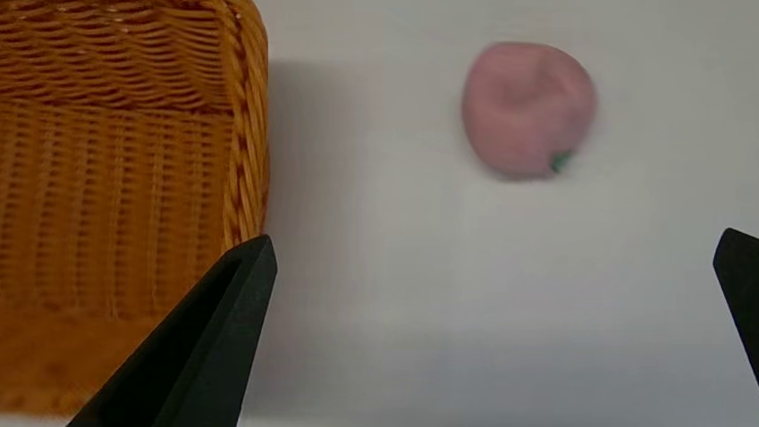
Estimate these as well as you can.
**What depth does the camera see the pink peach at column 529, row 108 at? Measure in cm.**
Roughly 27.8 cm.

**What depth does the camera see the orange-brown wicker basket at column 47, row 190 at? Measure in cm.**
Roughly 32.7 cm.

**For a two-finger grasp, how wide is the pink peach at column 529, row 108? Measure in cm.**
Around 6.7 cm, I'd say.

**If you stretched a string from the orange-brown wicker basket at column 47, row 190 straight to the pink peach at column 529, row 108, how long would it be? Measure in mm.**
Looks like 274 mm.

